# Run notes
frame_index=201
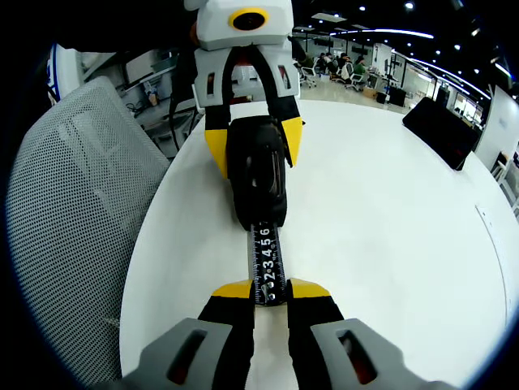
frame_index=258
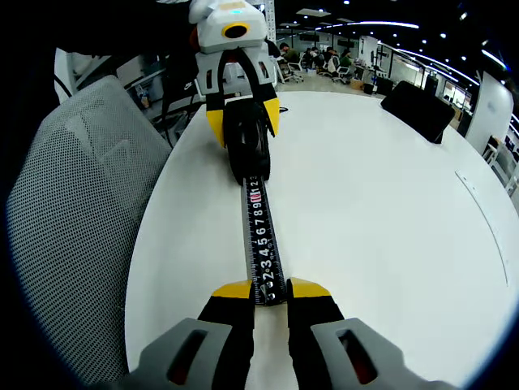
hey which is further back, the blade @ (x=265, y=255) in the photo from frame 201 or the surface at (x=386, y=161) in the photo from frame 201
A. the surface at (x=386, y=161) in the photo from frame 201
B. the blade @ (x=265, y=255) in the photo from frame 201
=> A
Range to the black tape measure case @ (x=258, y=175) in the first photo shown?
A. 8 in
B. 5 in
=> B
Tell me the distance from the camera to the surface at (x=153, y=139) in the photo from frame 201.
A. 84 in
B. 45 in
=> B
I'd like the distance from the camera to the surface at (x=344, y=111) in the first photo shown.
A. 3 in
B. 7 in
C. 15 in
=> C
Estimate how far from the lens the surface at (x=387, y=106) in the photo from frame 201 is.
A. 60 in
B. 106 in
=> B
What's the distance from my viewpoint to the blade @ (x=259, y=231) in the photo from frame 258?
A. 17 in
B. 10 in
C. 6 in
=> C
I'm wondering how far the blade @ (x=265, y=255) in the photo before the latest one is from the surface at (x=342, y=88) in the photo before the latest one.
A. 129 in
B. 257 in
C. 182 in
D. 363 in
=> C
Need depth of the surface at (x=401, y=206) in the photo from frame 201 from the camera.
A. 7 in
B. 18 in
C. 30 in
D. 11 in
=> A
